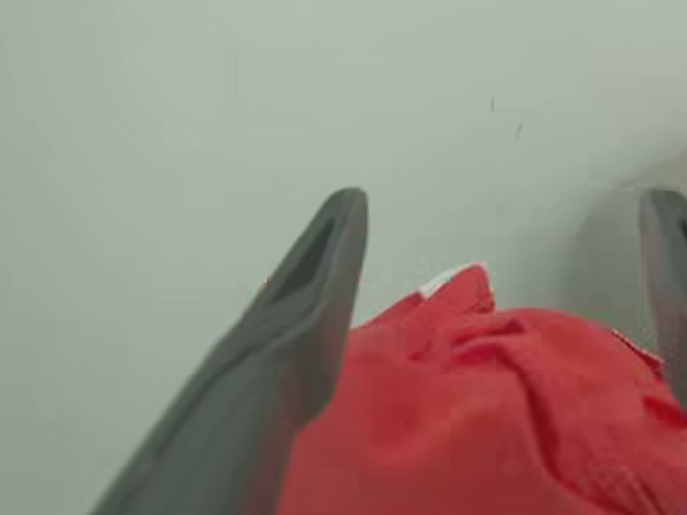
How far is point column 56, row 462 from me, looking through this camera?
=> Depth: 26.8 inches.
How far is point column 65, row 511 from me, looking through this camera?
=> Depth: 27.8 inches.
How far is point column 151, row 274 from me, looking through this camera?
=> Depth: 24.9 inches.
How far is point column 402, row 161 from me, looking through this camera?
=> Depth: 26.4 inches.
